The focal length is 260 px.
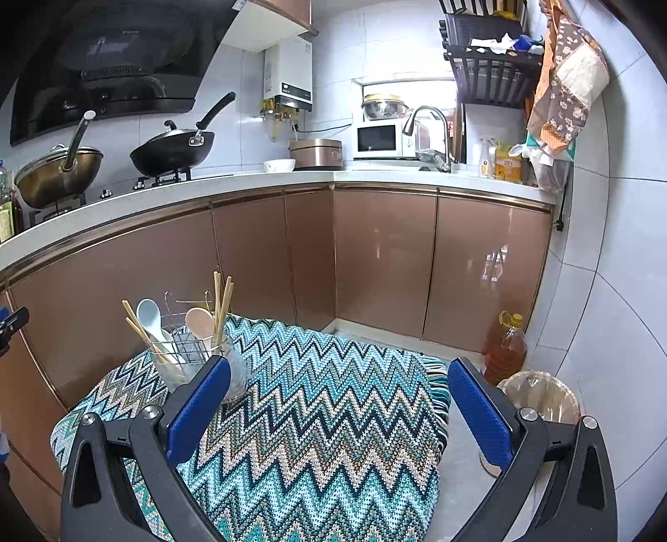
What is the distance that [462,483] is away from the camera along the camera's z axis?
538 millimetres

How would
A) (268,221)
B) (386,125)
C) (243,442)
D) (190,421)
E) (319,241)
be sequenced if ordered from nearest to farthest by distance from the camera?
(190,421) → (243,442) → (268,221) → (319,241) → (386,125)

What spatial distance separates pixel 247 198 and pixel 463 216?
2.405ft

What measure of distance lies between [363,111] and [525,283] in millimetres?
1327

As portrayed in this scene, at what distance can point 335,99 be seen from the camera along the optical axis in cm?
139.5

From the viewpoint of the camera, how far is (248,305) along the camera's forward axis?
2.538ft

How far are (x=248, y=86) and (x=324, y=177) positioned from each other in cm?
84.8

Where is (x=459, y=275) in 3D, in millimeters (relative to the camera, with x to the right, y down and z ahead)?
(465, -34, 921)

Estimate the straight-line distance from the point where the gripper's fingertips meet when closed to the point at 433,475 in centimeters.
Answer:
24.4

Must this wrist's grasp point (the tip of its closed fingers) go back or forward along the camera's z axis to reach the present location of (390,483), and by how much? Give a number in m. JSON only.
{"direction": "forward", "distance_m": 0.101}

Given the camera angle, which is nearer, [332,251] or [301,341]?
[301,341]

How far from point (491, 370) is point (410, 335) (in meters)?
0.411

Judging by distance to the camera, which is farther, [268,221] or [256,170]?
[256,170]

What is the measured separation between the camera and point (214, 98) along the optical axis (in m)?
0.945

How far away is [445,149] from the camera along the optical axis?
109.7 cm

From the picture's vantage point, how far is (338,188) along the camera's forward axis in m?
1.049

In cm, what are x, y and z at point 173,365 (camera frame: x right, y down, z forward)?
(-24.0, 11.8, 30.3)

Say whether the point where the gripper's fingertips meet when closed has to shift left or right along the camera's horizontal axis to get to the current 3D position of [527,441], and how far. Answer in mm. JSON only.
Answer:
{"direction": "right", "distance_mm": 54}

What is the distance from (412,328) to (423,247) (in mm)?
377

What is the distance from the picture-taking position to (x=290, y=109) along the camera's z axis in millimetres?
1353

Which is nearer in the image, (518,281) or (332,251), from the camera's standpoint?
(518,281)

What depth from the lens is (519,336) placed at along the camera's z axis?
0.777 meters

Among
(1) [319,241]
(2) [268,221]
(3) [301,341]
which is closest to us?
(3) [301,341]

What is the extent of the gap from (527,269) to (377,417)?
2.673 feet

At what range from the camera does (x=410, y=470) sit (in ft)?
0.791

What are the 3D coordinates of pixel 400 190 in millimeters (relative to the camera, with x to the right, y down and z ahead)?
(235, -359, 923)

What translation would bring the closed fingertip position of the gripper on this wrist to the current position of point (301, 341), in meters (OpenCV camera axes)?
(-0.079, 0.080, 0.384)
